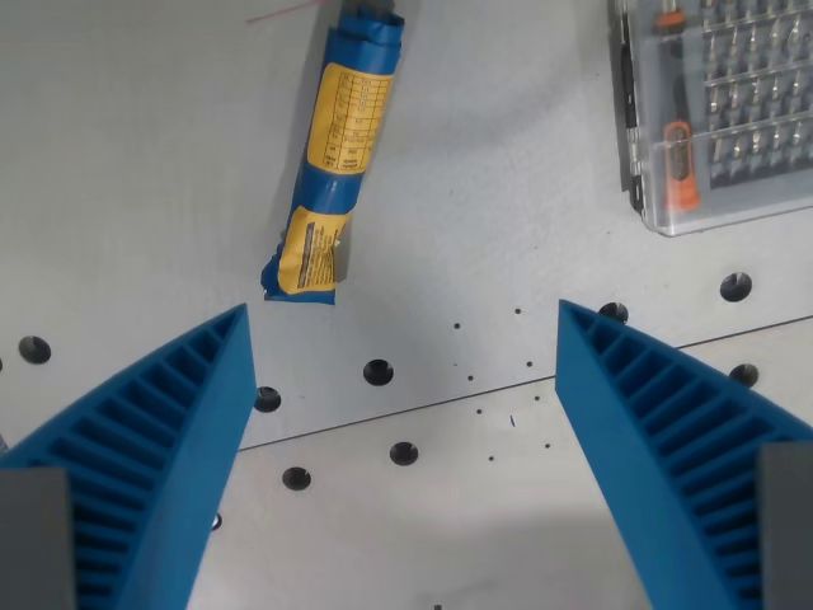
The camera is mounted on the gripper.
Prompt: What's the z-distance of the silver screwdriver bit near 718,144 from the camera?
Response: about 15.4 inches

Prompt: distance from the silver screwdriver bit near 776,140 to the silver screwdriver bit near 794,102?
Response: about 0.8 inches

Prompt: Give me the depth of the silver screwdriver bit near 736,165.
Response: about 15.6 inches

